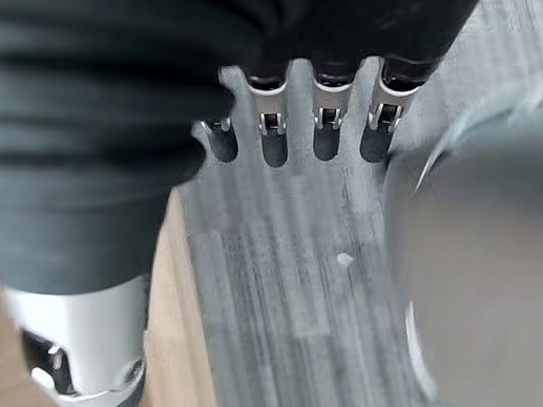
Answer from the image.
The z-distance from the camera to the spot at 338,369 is 616 mm.
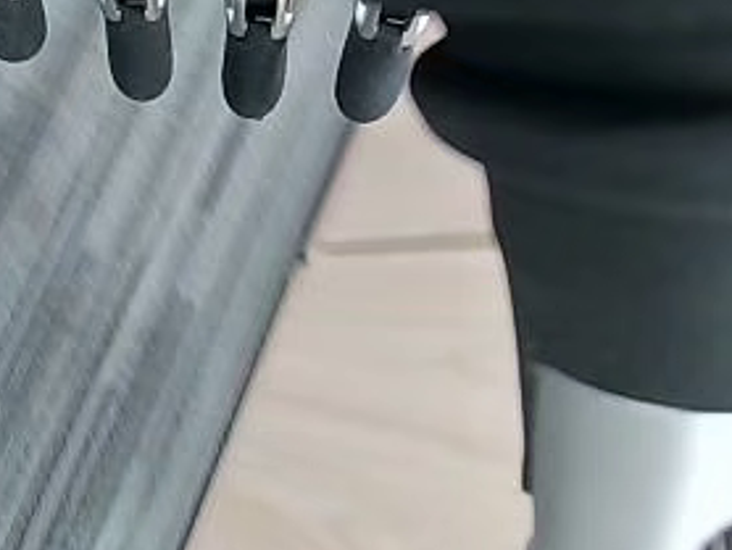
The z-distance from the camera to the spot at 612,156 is 61 mm.
